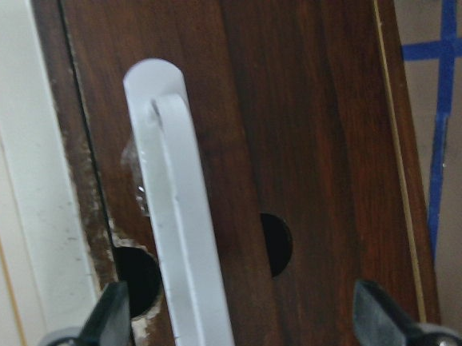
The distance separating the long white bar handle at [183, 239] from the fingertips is 3 cm.
